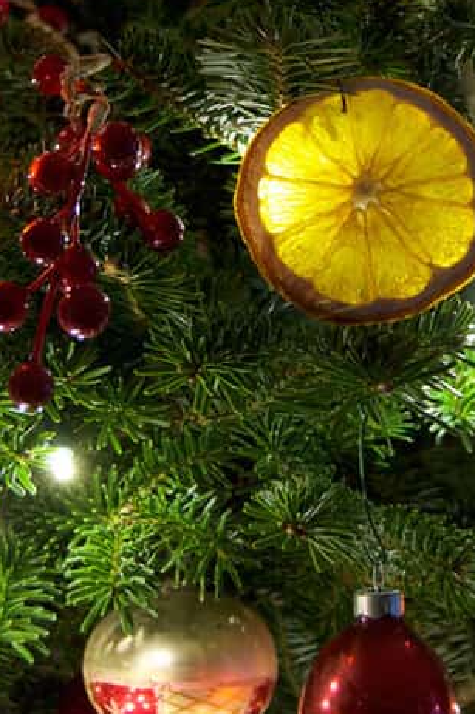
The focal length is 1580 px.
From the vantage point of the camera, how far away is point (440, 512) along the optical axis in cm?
91

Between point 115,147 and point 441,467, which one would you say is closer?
point 115,147

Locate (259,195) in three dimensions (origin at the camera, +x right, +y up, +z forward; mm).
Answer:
(9, 64, 625)

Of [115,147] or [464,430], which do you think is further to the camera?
[464,430]

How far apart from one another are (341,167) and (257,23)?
0.07m

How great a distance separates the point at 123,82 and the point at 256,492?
0.19 meters

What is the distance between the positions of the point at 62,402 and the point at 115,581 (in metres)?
0.08

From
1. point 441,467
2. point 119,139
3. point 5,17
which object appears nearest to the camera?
point 119,139

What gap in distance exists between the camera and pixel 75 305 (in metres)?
0.61

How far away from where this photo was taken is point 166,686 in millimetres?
707

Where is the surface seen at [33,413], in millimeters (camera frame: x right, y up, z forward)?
(-86, -24, 663)

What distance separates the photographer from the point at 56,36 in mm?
796

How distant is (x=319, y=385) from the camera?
684mm

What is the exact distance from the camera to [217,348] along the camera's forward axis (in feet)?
2.25

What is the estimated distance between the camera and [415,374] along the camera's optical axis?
68 centimetres

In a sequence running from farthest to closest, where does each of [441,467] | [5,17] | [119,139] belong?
[441,467], [5,17], [119,139]

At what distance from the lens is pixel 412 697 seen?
0.64m

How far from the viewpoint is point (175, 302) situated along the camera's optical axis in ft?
2.30

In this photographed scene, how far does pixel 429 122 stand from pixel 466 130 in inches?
0.6

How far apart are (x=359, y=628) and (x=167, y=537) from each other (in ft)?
0.31

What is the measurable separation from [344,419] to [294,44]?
7.1 inches

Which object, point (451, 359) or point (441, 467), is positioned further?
point (441, 467)

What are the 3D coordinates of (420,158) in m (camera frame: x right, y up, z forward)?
(0.07, 0.08, 0.62)
